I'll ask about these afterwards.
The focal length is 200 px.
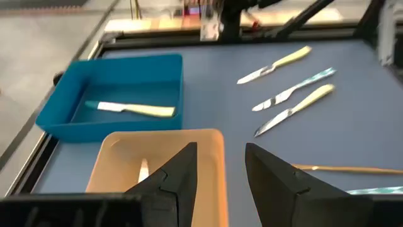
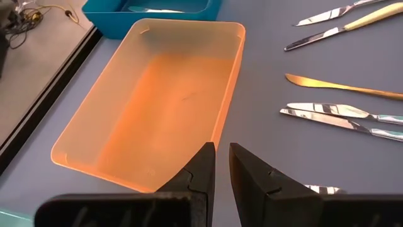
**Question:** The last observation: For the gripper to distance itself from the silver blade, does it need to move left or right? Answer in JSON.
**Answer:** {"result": "left"}

